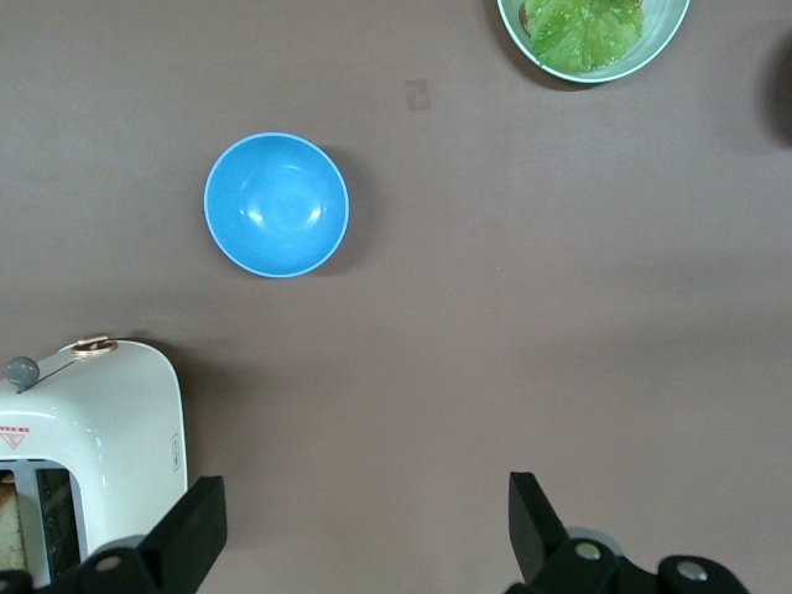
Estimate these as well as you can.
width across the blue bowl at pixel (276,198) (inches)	5.4
